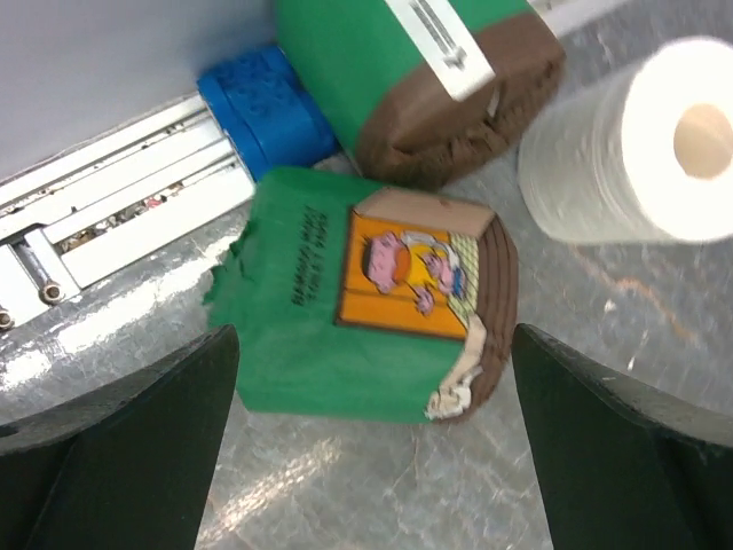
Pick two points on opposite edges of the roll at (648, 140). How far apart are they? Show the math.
Actual span ≈ 9.1 cm
Edge pixels: (648, 59), (650, 241)
Span in the image = √((650 - 648)² + (241 - 59)²) = 182 px
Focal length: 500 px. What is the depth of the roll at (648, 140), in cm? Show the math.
Distance = focal length × actual span / span in the image = 500 × 9.1 / 182 = 25.0 cm
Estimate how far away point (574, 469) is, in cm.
10.3
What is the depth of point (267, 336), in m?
0.193
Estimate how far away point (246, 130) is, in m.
0.279
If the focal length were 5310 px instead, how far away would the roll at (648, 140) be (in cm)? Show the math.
Distance = focal length × actual span / span in the image = 5310 × 9.1 / 182 = 265.5 cm
